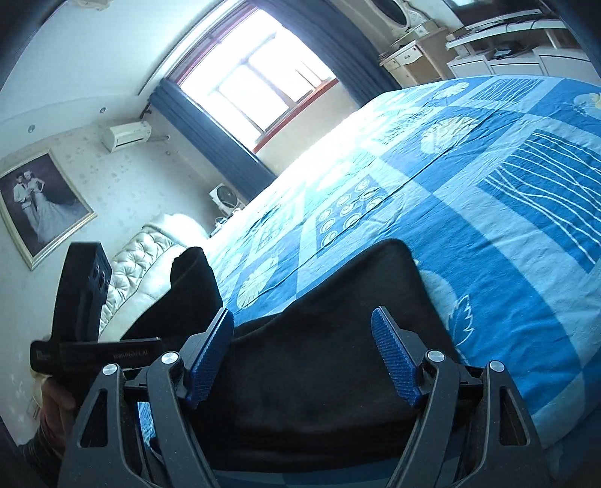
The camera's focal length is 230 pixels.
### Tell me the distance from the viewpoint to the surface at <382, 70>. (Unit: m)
2.095

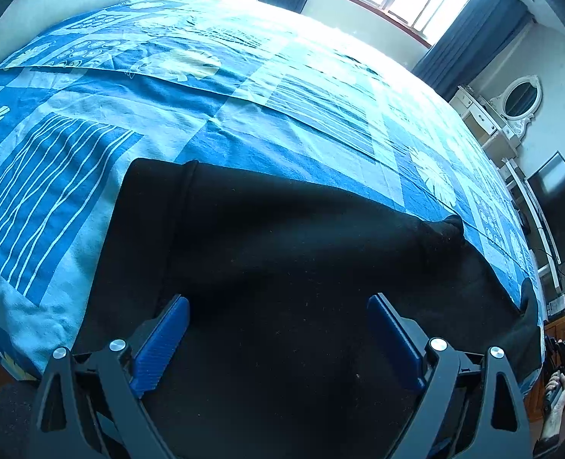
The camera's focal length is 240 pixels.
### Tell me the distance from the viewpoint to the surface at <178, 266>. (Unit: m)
0.109

